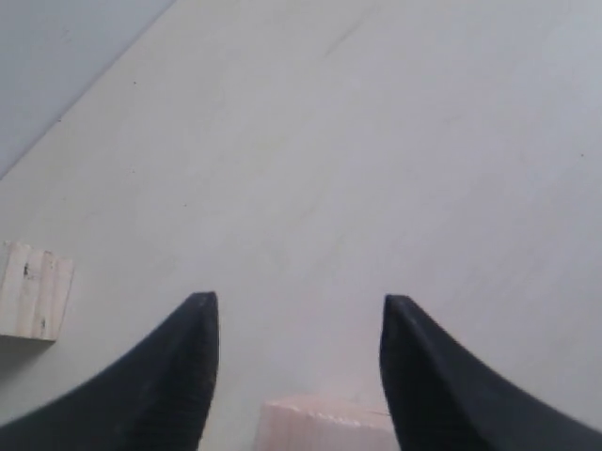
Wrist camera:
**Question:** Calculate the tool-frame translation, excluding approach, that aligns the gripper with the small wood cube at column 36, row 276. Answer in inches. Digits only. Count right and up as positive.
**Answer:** (-6.0, -2.4)

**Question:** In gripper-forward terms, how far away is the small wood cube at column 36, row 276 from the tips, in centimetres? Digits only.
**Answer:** 13.4

